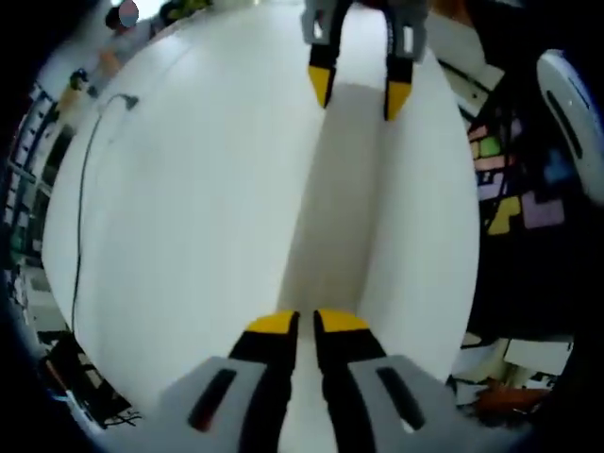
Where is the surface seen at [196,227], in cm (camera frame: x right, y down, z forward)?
(-10.3, 0.3, 16.3)

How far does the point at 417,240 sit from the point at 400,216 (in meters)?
0.026

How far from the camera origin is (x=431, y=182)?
0.543 ft

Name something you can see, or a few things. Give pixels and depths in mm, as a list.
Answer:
- table (189, 217): 165 mm
- long white case (335, 217): 131 mm

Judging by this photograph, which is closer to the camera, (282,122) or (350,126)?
(350,126)

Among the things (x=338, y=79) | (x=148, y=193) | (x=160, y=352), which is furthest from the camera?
(x=338, y=79)

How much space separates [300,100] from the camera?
0.629 ft

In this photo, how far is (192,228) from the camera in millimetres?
163

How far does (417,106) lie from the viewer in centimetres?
18.9

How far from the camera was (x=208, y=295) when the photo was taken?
0.149m

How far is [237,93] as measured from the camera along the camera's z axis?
20.0 centimetres

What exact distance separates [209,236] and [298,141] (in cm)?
12.2

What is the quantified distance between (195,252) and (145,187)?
0.390ft

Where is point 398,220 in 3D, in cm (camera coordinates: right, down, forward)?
(7.9, -0.4, 15.8)

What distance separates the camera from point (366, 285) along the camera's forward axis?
0.147m

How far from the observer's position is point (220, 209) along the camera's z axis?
166 mm

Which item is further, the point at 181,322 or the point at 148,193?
the point at 148,193

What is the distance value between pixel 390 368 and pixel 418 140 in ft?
0.694
